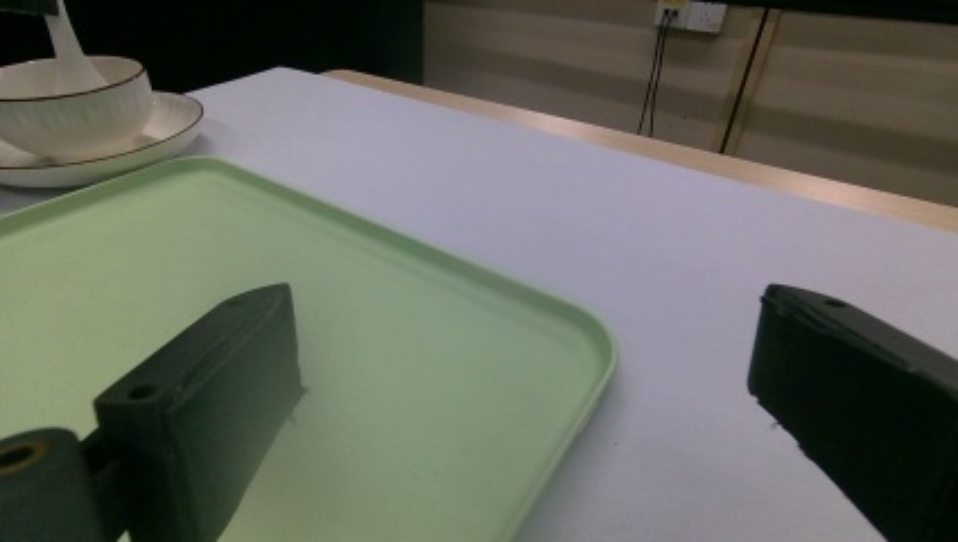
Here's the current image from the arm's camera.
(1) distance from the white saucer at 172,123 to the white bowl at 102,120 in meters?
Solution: 0.091 m
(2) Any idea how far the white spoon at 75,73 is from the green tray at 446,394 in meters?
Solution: 0.425 m
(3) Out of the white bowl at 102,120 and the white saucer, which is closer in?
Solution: the white bowl
